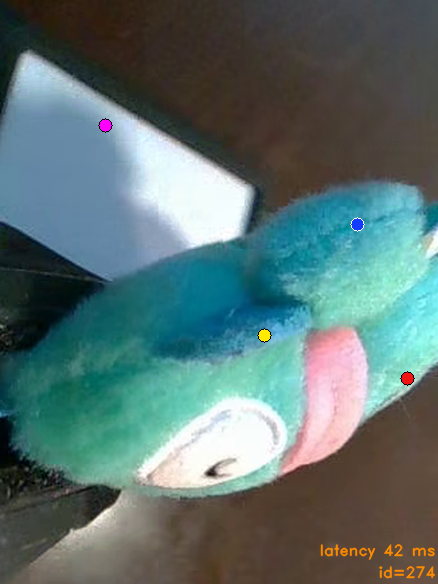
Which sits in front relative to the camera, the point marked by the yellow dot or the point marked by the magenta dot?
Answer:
The point marked by the yellow dot.
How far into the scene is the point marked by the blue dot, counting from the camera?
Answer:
Approximately 7.2 centimeters.
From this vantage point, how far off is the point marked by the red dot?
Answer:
Approximately 9.1 centimeters.
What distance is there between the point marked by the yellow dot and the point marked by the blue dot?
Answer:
Approximately 2.0 centimeters.
